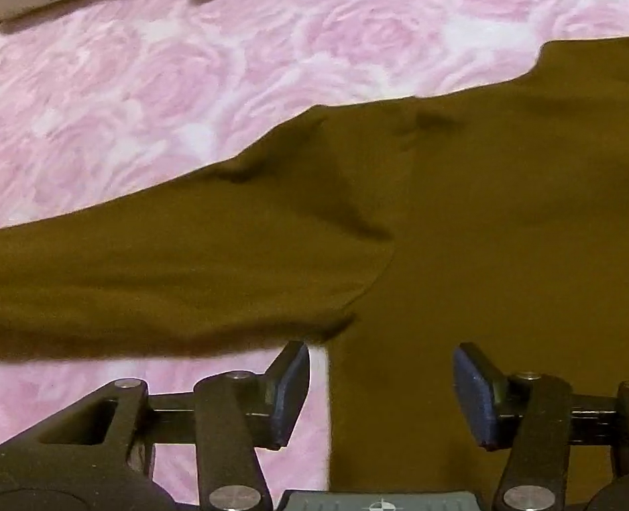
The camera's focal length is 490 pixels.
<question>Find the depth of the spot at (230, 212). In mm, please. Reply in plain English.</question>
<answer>Along the camera's viewing axis, the spot at (230, 212) is 288 mm out.</answer>
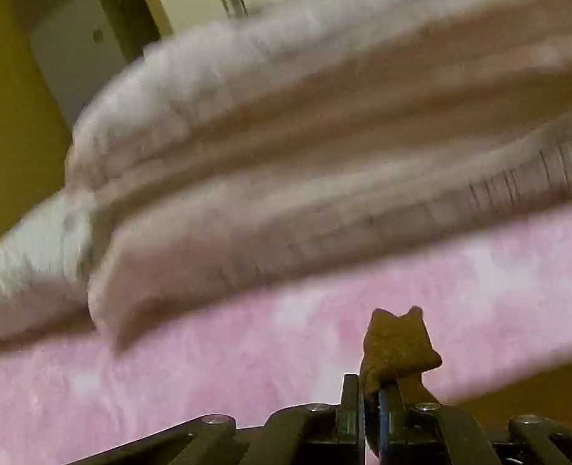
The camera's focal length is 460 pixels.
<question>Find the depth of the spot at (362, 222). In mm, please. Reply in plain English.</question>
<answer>Along the camera's viewing axis, the spot at (362, 222) is 417 mm out.</answer>
